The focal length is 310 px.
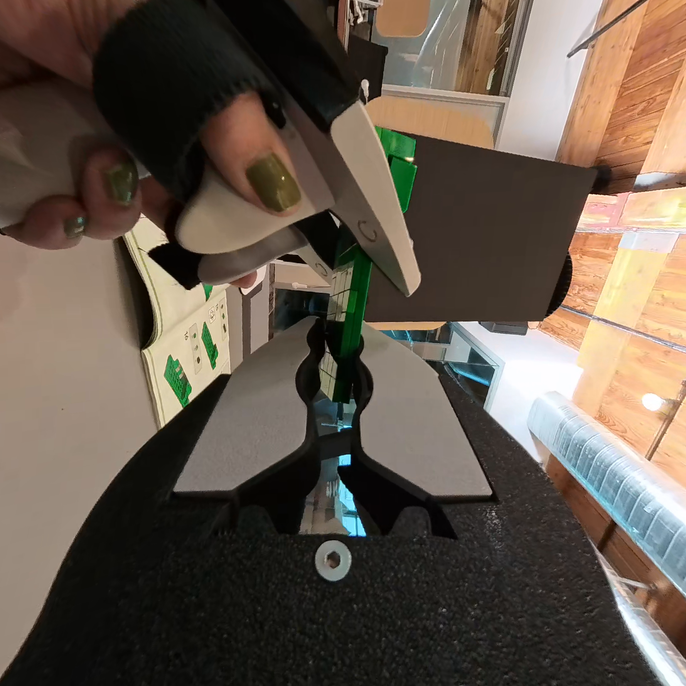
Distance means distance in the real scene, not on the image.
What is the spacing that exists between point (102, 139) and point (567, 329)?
171.07 inches

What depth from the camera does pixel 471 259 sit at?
0.565 metres

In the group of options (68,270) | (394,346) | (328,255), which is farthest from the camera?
(68,270)

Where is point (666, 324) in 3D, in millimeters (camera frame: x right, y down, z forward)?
(2556, -137, 2518)

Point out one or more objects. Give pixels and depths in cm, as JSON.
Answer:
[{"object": "open instruction booklet", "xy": [182, 336], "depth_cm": 29.1}, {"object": "grey table", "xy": [46, 376], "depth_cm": 15.7}, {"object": "black panel", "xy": [475, 232], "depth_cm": 54.7}]

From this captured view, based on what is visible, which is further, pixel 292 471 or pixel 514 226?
pixel 514 226

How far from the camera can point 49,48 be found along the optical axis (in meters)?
0.067

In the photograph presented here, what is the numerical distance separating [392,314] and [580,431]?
2.739 meters

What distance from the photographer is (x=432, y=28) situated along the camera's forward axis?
3.214m

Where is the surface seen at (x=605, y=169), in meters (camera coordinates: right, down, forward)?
(2.506, -1.652, 3.050)

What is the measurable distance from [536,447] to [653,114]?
10.488 feet

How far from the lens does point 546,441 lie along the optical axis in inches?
111.90

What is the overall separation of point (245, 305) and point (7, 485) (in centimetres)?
38.3

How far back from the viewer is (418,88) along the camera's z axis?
10.681 feet

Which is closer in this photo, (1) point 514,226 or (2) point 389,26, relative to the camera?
(1) point 514,226

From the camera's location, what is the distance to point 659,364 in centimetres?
255.3

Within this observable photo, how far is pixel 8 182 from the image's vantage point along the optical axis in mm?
80

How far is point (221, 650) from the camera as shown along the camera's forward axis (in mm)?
40
